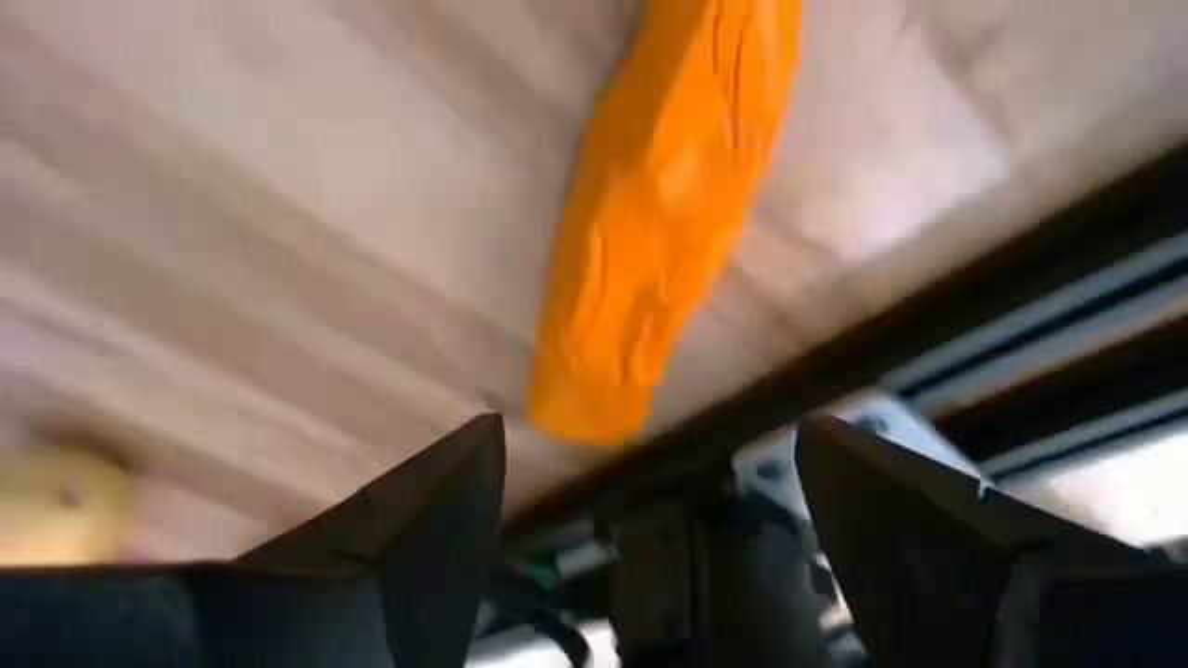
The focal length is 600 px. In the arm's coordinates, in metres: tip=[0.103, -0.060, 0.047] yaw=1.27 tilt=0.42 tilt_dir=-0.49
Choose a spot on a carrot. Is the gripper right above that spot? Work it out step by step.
Carrot: at (663, 195)
Going straight down, the gripper lands at: (664, 300)
Offset right in the picture ≈ -0.001 m
Offset up in the picture ≈ 0.025 m
Picture right, in the arm's axes = (cos(yaw), sin(yaw)) = (cos(1.27), sin(1.27)) = (0.296, 0.955)
Picture up, in the arm's axes = (-sin(yaw), cos(yaw)) = (-0.955, 0.296)
Move = offset right * picture right + offset up * picture up = -0.001 * (0.296, 0.955) + 0.025 * (-0.955, 0.296) = (-0.024, 0.006) m
Target = tip + move = (0.103, -0.060) + (-0.024, 0.006) = (0.079, -0.054) m
Length of the move = sqrt((-0.024)^2 + 0.006^2) = 0.025 m
Lined up (within 0.02 m)? 0.025 >= 0.02, so no
